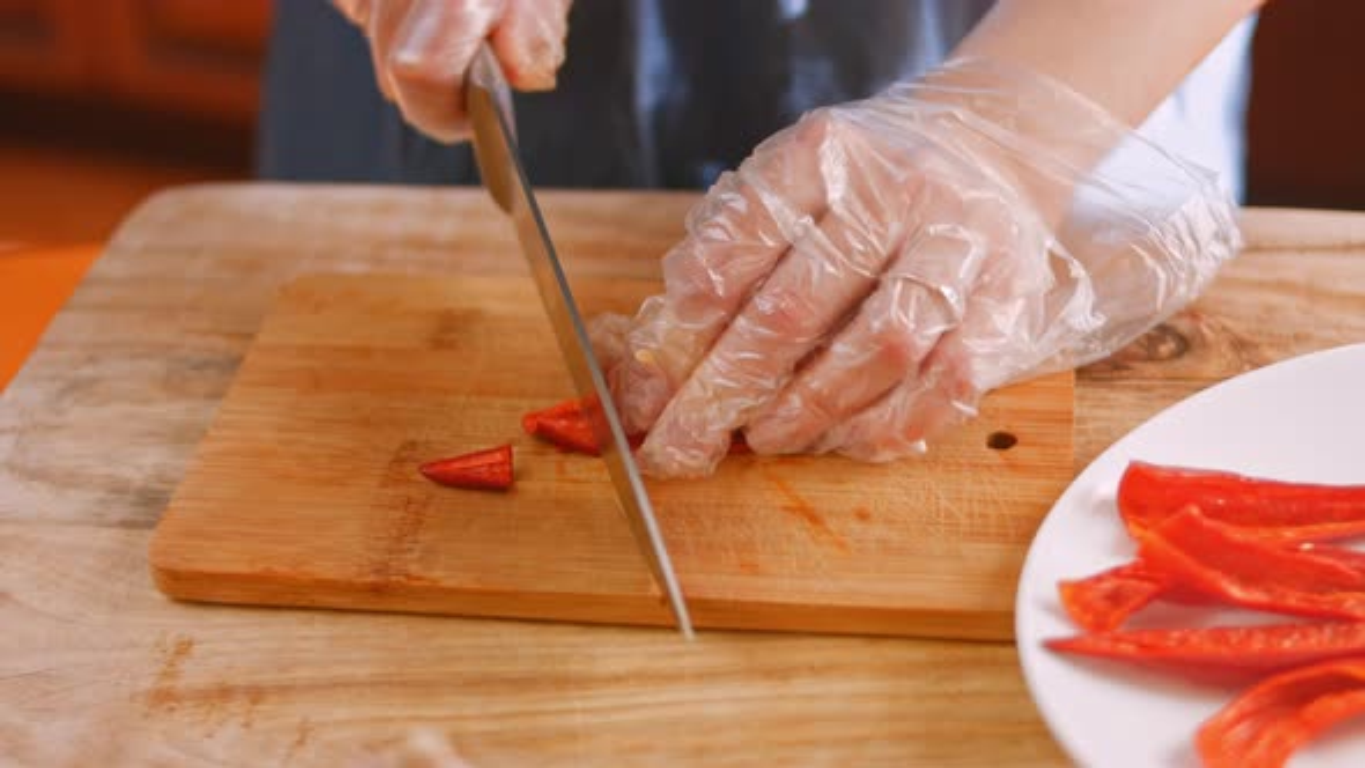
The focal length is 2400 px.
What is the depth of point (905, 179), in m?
0.798
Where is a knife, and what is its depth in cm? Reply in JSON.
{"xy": [563, 306], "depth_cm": 76.5}
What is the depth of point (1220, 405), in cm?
78.5
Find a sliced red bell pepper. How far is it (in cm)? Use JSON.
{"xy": [1111, 595], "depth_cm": 71.1}
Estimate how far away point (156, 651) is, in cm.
76.1
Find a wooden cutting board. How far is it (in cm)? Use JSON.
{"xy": [561, 519], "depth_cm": 78.4}
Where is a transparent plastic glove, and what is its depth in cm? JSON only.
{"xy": [910, 269], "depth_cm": 78.5}
